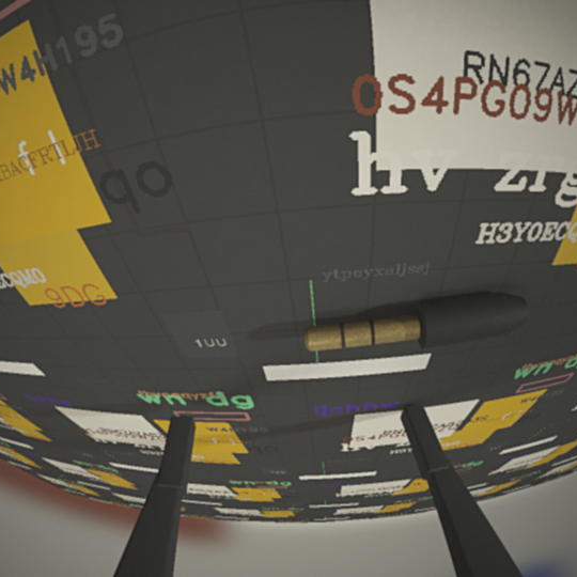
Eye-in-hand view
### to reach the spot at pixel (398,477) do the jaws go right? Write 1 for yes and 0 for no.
1

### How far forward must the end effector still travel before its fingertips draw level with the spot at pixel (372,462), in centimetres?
2.7 centimetres.

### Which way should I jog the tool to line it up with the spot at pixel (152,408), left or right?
Left.

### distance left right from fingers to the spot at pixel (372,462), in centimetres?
Right by 5.4 centimetres.

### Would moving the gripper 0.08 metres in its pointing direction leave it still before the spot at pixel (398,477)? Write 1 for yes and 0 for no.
0

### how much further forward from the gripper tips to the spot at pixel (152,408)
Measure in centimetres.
1.4 centimetres.

